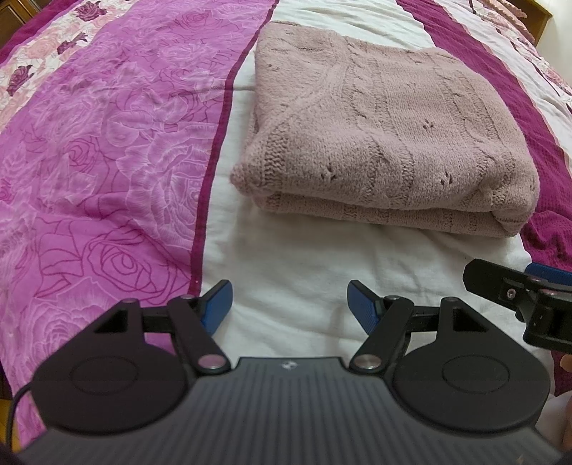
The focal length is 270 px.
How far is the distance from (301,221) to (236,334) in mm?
87

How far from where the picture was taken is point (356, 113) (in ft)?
0.53

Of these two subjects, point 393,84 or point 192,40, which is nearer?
point 393,84

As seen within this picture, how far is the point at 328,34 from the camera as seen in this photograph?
20.8cm

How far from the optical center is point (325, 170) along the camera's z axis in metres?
0.13

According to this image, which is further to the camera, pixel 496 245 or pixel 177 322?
pixel 496 245

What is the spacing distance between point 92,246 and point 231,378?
0.15 m

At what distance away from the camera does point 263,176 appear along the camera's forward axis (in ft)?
0.40

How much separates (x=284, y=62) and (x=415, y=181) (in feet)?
0.39

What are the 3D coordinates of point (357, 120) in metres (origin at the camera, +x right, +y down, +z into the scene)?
(0.043, -0.064, 0.159)

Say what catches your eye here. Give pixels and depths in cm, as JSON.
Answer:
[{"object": "bed cover", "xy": [107, 142], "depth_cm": 19.6}, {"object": "folded pink knitted sweater", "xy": [386, 142], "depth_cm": 13.8}]

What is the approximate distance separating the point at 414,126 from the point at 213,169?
147 mm

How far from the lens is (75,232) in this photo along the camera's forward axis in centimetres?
14.7

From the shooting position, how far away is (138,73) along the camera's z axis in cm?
24.6

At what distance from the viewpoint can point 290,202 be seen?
0.16m

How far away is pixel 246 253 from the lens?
174 mm

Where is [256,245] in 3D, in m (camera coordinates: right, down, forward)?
(-0.022, 0.017, 0.176)

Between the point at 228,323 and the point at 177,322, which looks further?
the point at 228,323
